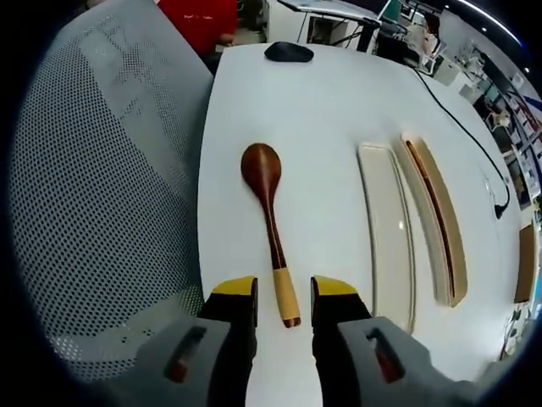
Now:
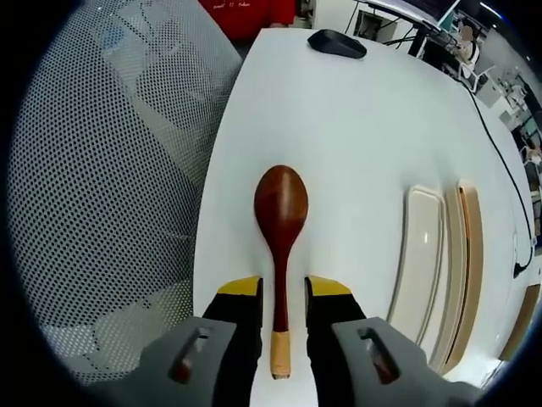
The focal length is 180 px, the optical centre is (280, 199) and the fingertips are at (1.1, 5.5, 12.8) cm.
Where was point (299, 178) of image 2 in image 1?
[272, 149]
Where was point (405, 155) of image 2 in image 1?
[352, 124]
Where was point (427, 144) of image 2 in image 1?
[372, 114]
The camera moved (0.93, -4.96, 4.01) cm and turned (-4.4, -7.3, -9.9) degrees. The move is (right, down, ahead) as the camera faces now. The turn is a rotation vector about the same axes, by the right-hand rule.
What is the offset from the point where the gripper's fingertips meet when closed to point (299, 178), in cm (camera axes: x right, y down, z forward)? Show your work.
In image 1: (272, 149)
Lens distortion: small
With the camera's turn undone = (272, 149) rotated by (4.4, 7.3, 9.9) degrees = (305, 135)
Disparity in y = 135 - 178 = -43 px
Pixels from centre = 135 - 199 = -64 px
Depth = (focal length * move down - pixels from centre * move ahead) / disparity = (180 * (-4.96) - (-64) * 4.01) / (-43) = (-892.8 - (-256.64)) / (-43) = -636.16 / (-43) = 14.8 cm
Right of the camera = (x - centre x) * depth / focal length = (299 - 280) * 14.8 / 180 = 1.6 cm
Down from the camera = (y - centre y) * depth / focal length = (178 - 199) * 14.8 / 180 = -1.7 cm
Offset = (right, down, depth) - fingertips = (1.6, -1.7, 14.8) - (1.1, 5.5, 12.8) = (0.5, -7.2, 2.0) cm
Is that point where the fingertips would close? no
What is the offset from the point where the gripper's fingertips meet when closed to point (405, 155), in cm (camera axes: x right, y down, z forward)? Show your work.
In image 1: (352, 124)
Lens distortion: large, but it has little effect on this depth
With the camera's turn undone = (352, 124) rotated by (4.4, 7.3, 9.9) degrees = (398, 119)
Disparity in y = 119 - 155 = -36 px
Pixels from centre = 119 - 199 = -80 px
Depth = (focal length * move down - pixels from centre * move ahead) / disparity = (180 * (-4.96) - (-80) * 4.01) / (-36) = (-892.8 - (-320.8)) / (-36) = -572 / (-36) = 15.9 cm
Right of the camera ~ 13.8 cm
Down from the camera ~ -4.8 cm
Offset = (right, down, depth) - fingertips = (13.8, -4.8, 15.9) - (1.1, 5.5, 12.8) = (12.7, -10.3, 3.1) cm
Is that point where the fingertips would close? no
